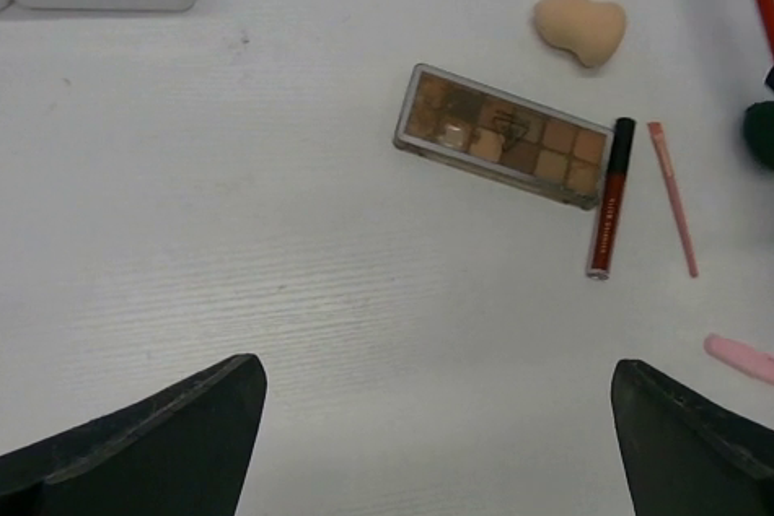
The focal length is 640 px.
From this vantage point, how far off is the beige sponge? Reply in plain English.
Around 0.377m.
Estimate, in the real 3D scene, the distance from the thin pink-red stick seen at (657, 135) to the brown eyeshadow palette seen at (458, 122). Reply in plain English.
Around 0.132m.
How long is the brown eyeshadow palette seen at (458, 122)? Reply in plain English.
It comes to about 0.127m.
What's the distance between the red gloss stick seen at (606, 222) and the beige sponge seen at (585, 26)? Reply in plain English.
That's roughly 0.117m.
